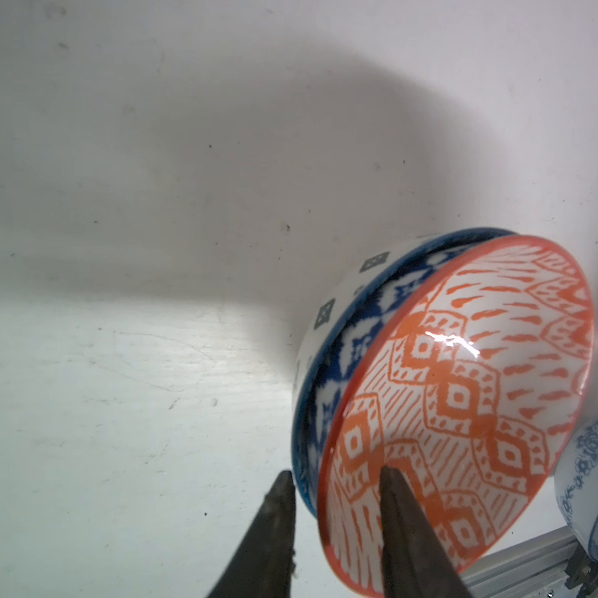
Shift the hand to face the blue-and-white bowl located at (359, 308): how much over and up or down? Reply in plain English.

I'd say 0.4 centimeters to the right and 4.5 centimeters up.

Would you say the orange geometric bowl located at (459, 407) is less than 4 centimeters from the gripper's fingertips? True or false?

false

How far away along the pointing direction is the blue-and-white bowl located at (359, 308) from the gripper fingertips? Reply in plain English.

Around 1.5 centimeters forward.

